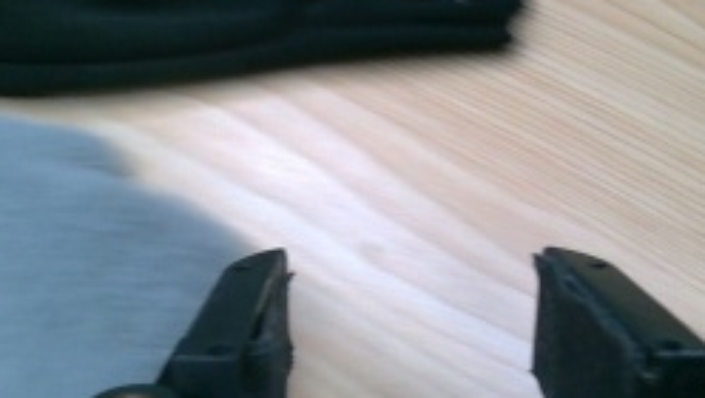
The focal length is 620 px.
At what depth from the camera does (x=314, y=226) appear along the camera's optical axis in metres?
0.167

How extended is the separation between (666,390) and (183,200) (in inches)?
5.37

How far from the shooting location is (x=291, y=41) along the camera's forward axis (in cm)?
19.4

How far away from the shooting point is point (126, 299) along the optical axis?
6.04 inches

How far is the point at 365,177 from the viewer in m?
0.175

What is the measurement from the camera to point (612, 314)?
3.02 inches

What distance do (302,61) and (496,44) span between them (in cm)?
6.0

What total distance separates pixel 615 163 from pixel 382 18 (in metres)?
0.081

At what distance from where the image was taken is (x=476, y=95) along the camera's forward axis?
19.0 centimetres

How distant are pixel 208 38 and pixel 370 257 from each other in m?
0.086

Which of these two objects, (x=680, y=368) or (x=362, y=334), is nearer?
(x=680, y=368)

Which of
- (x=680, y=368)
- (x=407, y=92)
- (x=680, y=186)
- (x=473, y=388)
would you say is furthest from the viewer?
(x=407, y=92)

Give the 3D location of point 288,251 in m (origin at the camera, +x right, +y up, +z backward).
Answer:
(-0.017, -0.014, -0.163)

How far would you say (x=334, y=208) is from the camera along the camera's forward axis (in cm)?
17.0

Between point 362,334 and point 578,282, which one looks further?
point 362,334

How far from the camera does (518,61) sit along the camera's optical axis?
19.8 cm

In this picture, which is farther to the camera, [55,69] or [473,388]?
[55,69]

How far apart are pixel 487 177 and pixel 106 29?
123mm

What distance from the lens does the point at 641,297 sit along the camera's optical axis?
81 millimetres

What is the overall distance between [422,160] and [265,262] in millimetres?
86

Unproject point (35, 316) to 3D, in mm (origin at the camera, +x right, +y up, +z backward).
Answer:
(-78, -29, -152)

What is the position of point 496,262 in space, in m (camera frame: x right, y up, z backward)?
(0.037, -0.017, -0.158)

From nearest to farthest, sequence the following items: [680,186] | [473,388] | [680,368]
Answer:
[680,368] → [473,388] → [680,186]
